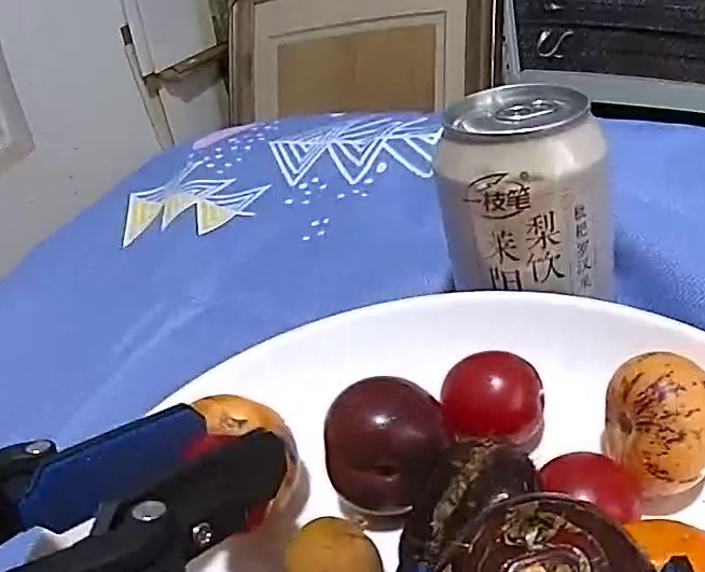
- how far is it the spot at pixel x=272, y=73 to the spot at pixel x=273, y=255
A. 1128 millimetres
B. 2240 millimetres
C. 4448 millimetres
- A. 1128 millimetres
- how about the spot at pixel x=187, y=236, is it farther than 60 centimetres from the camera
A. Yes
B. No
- B. No
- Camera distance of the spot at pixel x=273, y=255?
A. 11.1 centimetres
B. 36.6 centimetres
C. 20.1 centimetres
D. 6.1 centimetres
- B. 36.6 centimetres
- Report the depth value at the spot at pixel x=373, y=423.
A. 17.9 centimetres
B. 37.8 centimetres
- A. 17.9 centimetres
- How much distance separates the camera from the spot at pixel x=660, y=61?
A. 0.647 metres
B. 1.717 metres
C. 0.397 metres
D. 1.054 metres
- D. 1.054 metres
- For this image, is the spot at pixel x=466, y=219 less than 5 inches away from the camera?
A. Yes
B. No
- B. No
